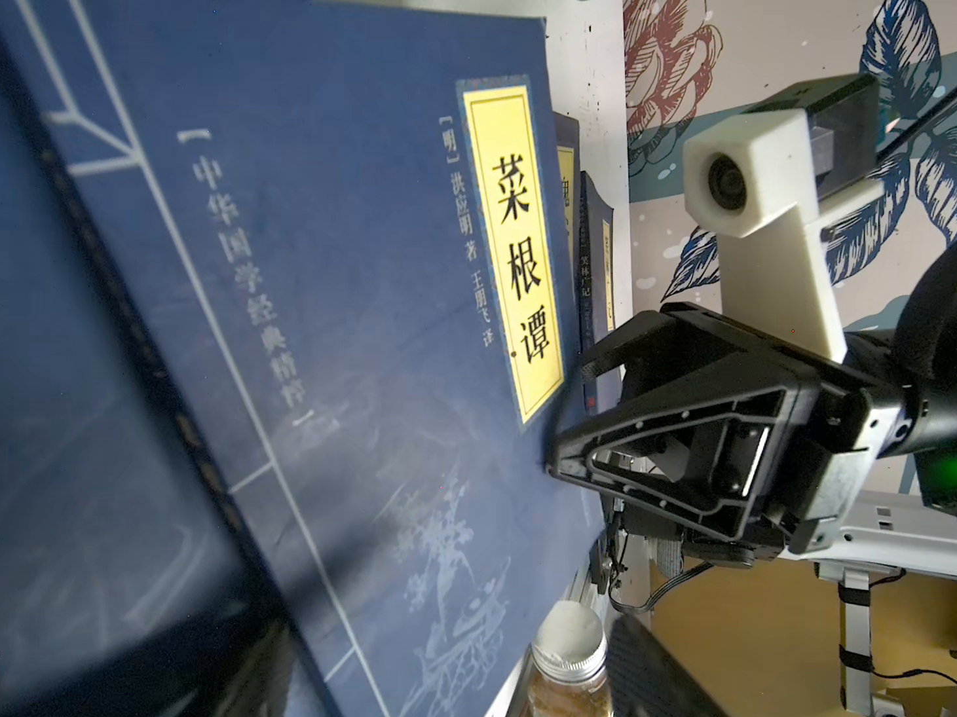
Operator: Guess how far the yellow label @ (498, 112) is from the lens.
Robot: 13 centimetres
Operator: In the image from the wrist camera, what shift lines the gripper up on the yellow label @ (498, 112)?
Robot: 2 centimetres to the right, then 10 centimetres up
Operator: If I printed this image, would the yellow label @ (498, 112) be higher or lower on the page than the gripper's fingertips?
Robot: higher
